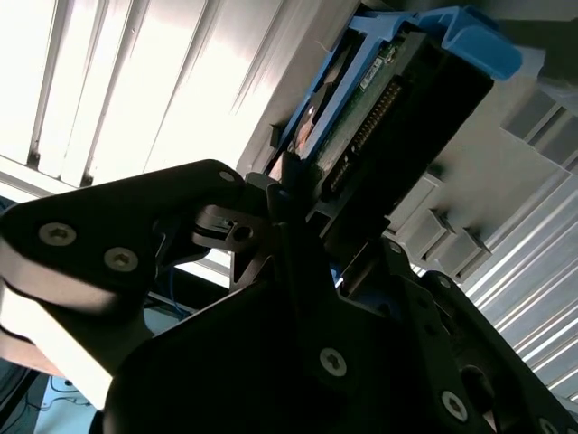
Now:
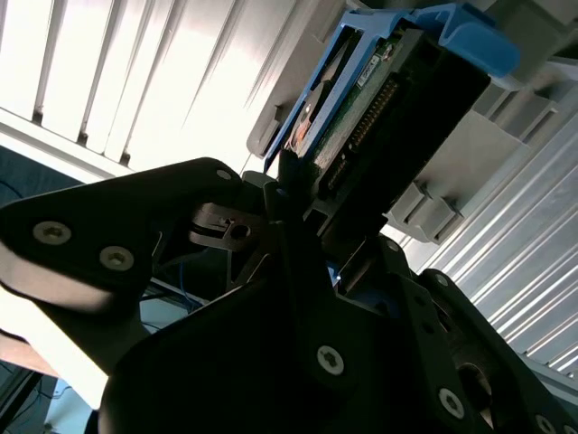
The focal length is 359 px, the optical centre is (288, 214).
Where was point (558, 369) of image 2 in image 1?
out of view
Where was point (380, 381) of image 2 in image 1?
on the gripper
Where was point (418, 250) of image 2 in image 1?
hidden
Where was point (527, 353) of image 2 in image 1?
[546, 385]
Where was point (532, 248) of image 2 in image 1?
[559, 278]
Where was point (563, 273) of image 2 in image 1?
out of view
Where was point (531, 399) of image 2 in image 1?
on the gripper
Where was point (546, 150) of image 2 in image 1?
out of view
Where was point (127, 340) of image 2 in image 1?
on the gripper
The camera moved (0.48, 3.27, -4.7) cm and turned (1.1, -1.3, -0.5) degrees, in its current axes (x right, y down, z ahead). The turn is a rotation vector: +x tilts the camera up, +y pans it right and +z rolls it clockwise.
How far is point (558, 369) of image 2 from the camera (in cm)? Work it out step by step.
Match in image 1: out of view, so can't triangulate
Estimated depth ≈ 45.6 cm
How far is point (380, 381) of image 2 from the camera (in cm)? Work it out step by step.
Match in image 1: it moves with the camera, so can't triangulate
Estimated depth ≈ 7.3 cm
